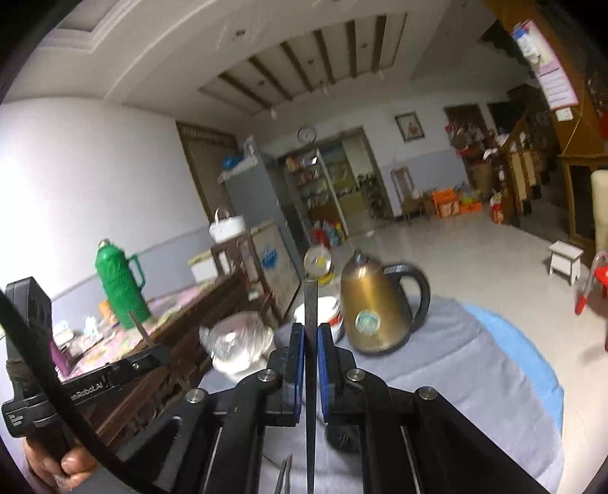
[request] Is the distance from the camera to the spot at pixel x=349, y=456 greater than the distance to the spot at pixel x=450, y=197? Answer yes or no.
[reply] no
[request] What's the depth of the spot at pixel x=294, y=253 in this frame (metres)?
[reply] 3.00
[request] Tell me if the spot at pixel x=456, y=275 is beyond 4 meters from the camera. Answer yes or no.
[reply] no
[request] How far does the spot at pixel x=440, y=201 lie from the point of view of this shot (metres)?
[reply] 3.55
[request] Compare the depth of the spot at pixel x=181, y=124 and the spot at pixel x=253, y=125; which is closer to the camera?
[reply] spot at pixel x=181, y=124
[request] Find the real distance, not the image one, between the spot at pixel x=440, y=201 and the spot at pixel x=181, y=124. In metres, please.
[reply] 4.22
